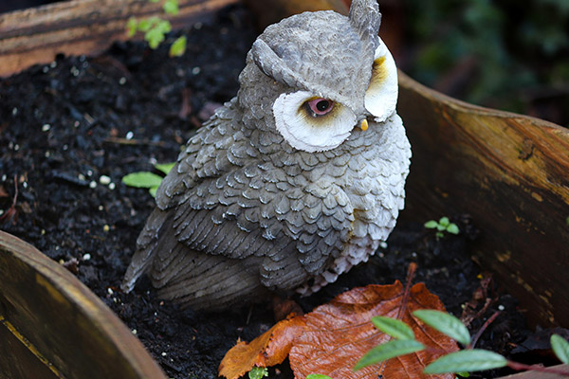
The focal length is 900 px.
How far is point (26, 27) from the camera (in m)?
0.80
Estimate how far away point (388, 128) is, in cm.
60.5
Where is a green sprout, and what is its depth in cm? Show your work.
Pixel: (148, 178)
Edge pixels: (125, 184), (174, 163)
Size in pixels = sqrt((174 - 125)^2 + (184 - 163)^2) = 53 px
Physical size ≈ 4.3 cm
Distance = focal length * physical size / size in pixels = 900 * 4.3 / 53 = 73.0 cm
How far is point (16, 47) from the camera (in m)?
0.80
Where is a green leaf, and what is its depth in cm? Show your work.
Pixel: (467, 362)
Edge pixels: (425, 368), (506, 359)
Size in pixels = sqrt((506 - 425)^2 + (368 - 359)^2) = 81 px
Physical size ≈ 4.1 cm
Distance = focal length * physical size / size in pixels = 900 * 4.1 / 81 = 45.6 cm
